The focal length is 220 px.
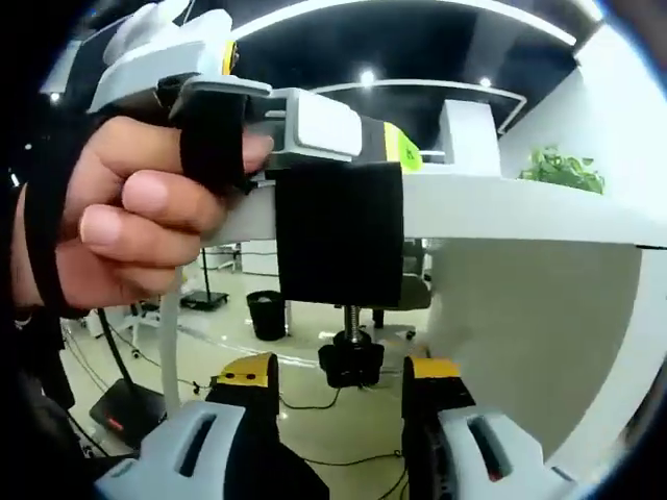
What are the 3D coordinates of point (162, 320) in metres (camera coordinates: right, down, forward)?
(-0.523, 0.200, 0.451)

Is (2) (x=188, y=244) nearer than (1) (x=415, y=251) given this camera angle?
Yes

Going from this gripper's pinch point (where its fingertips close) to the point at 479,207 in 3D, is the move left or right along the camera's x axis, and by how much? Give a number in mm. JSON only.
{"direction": "right", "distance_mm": 37}

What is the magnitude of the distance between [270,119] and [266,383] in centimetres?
10.1

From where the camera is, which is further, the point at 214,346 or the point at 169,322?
the point at 214,346

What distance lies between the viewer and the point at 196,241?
0.253ft

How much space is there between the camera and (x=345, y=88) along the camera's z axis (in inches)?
97.97

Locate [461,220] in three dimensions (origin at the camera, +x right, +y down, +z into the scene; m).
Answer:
(0.041, -0.011, 0.069)

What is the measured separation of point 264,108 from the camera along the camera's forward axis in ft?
0.207

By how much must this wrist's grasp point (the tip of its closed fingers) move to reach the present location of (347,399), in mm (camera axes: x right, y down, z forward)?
(6, 584, 666)

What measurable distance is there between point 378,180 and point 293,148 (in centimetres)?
3.2

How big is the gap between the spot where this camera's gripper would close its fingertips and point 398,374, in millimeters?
1030

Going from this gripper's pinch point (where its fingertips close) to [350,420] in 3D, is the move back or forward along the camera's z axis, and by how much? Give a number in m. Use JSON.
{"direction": "forward", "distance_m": 0.544}

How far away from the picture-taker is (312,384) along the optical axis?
35.28 inches

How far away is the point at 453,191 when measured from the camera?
68 mm

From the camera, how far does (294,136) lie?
0.065 metres

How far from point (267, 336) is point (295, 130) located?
1507mm

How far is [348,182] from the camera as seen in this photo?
0.076m

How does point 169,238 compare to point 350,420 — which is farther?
point 350,420

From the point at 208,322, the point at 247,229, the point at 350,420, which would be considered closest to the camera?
the point at 247,229

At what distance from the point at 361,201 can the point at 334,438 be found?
33.75 inches

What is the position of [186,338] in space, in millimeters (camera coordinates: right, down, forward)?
(-1121, 620, 1183)

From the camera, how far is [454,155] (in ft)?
8.193

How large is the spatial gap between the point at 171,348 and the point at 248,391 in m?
0.664

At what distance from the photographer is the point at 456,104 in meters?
2.373

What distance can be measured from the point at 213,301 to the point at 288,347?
111.2 cm

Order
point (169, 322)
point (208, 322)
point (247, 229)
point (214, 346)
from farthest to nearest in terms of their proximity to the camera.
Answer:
point (208, 322)
point (214, 346)
point (169, 322)
point (247, 229)
